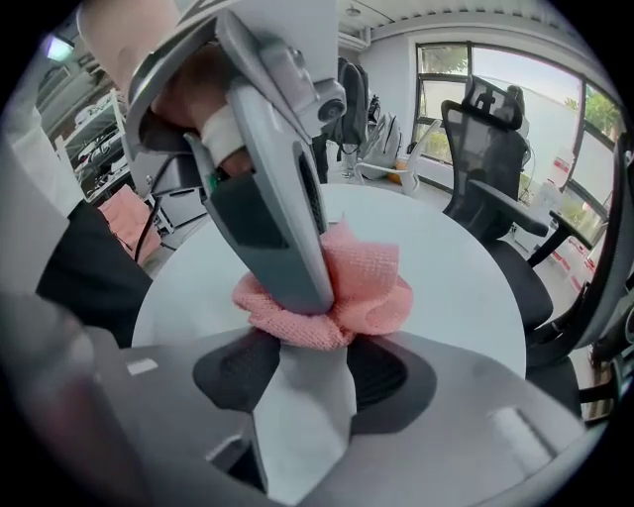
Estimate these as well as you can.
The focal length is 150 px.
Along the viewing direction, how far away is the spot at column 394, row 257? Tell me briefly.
It's about 0.081 metres away.
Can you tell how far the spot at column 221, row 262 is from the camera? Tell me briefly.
I'd estimate 0.175 metres.
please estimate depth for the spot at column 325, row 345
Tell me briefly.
Approximately 0.072 metres.
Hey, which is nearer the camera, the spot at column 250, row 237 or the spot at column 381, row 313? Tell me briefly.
The nearer one is the spot at column 250, row 237.
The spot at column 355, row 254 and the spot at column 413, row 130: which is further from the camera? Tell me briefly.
It would be the spot at column 413, row 130.
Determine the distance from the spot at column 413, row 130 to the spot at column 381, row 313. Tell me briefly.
~3.623 metres
